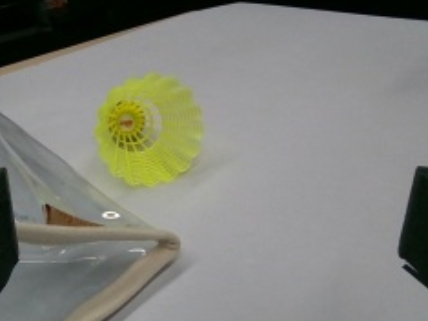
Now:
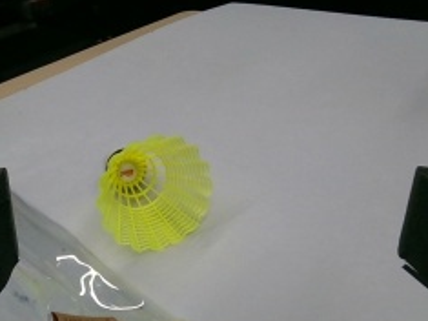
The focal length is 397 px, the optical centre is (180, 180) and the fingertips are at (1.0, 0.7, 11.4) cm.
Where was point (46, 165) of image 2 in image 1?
[55, 120]
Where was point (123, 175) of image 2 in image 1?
[123, 125]
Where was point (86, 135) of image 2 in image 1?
[93, 99]
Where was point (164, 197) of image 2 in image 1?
[159, 145]
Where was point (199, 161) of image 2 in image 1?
[192, 106]
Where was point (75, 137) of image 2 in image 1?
[83, 100]
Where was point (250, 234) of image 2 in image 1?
[237, 176]
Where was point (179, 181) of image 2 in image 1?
[173, 129]
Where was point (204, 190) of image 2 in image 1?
[196, 134]
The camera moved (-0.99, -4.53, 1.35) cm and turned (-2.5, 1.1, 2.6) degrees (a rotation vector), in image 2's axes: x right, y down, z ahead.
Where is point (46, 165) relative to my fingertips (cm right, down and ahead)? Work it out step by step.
Match in image 1: (55, 120)
Lens distortion: small
Without the rotation = (55, 120) rotated by (2.5, -1.1, -2.6) degrees = (43, 108)
Parallax in y = 108 − 165 = -57 px
Pixels from centre = 108 − 180 = -72 px
Depth = (focal length × move down − pixels from centre × move ahead) ÷ parallax = (397 × (-4.53) − (-72) × 1.35) ÷ (-57) = (-1798.41 − (-97.2)) ÷ (-57) = -1701.21 ÷ (-57) = 29.8 cm
Right of the camera = (x − centre x) × depth ÷ focal length = (46 − 180) × 29.8 ÷ 397 = -10.1 cm
Down from the camera = (y − centre y) × depth ÷ focal length = (165 − 180) × 29.8 ÷ 397 = -1.1 cm
Offset = (right, down, depth) − fingertips = (-10.1, -1.1, 29.8) − (1.0, 0.7, 11.4) = (-11.1, -1.8, 18.4) cm
Between the fingers? no
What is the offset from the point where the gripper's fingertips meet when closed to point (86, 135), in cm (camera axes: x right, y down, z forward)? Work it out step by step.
Match in image 1: (93, 99)
Lens distortion: small
Without the rotation = (93, 99) rotated by (2.5, -1.1, -2.6) degrees = (80, 85)
Parallax in y = 85 − 135 = -50 px
Pixels from centre = 85 − 180 = -95 px
Depth = (focal length × move down − pixels from centre × move ahead) ÷ parallax = (397 × (-4.53) − (-95) × 1.35) ÷ (-50) = (-1798.41 − (-128.25)) ÷ (-50) = -1670.16 ÷ (-50) = 33.4 cm
Right of the camera = (x − centre x) × depth ÷ focal length = (86 − 180) × 33.4 ÷ 397 = -7.9 cm
Down from the camera = (y − centre y) × depth ÷ focal length = (135 − 180) × 33.4 ÷ 397 = -3.8 cm
Offset = (right, down, depth) − fingertips = (-7.9, -3.8, 33.4) − (1.0, 0.7, 11.4) = (-8.9, -4.5, 22.0) cm
Between the fingers? no
